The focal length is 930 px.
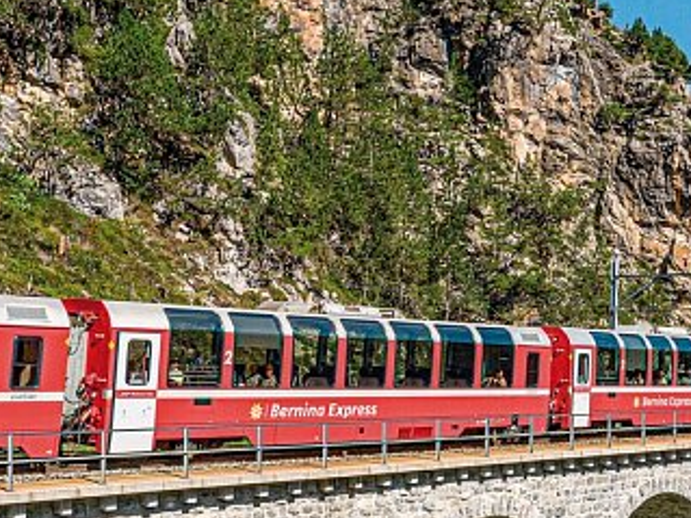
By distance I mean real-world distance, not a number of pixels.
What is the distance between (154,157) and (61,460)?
3031cm

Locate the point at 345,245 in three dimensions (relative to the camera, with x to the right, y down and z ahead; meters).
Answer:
(0.12, -0.65, 50.62)

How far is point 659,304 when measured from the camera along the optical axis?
62576 millimetres

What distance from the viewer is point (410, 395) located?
22228mm

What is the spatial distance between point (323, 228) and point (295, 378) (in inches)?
1102

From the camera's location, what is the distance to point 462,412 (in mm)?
23510

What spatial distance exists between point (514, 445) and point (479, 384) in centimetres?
222

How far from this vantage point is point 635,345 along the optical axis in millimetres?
28599

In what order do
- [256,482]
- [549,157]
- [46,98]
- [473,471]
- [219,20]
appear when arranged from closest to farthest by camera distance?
[256,482] → [473,471] → [46,98] → [219,20] → [549,157]

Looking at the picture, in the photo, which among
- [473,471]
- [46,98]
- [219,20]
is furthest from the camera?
[219,20]

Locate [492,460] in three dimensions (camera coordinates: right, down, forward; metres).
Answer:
(3.33, 4.56, 20.70)

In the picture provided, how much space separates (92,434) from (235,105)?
32.0m

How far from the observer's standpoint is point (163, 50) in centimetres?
4399

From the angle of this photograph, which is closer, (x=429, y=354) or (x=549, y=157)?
(x=429, y=354)

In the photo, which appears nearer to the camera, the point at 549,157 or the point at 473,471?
the point at 473,471

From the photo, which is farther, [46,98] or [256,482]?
[46,98]

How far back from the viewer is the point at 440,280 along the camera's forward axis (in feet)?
173

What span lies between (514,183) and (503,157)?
149 inches

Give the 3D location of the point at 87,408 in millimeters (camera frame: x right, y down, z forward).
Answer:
(-4845, 2895, 18750)

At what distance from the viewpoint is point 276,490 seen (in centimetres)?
1760

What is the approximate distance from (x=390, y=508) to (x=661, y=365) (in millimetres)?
13919

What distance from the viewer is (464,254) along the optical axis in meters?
55.6

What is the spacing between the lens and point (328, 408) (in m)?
20.7
